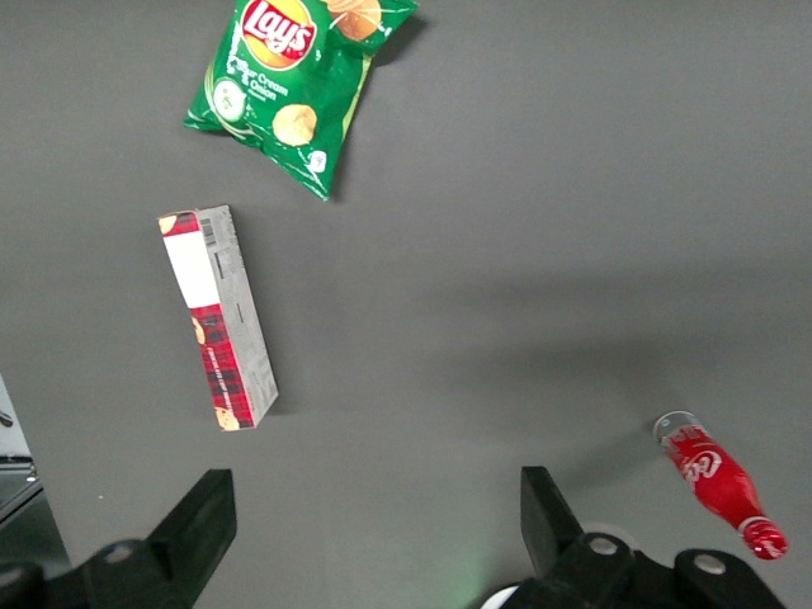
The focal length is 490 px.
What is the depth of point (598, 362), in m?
0.56
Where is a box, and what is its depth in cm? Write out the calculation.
Location: (220, 317)
Endpoints: (193, 211), (250, 428)
Apparent size = sqrt((250 - 193)^2 + (428 - 211)^2) = 224 px
Actual size: about 23.5 cm
Depth = focal length * actual size / apparent size = 490 * 23.5 / 224 = 51.4 cm
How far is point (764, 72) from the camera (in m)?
0.47
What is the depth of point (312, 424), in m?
0.62
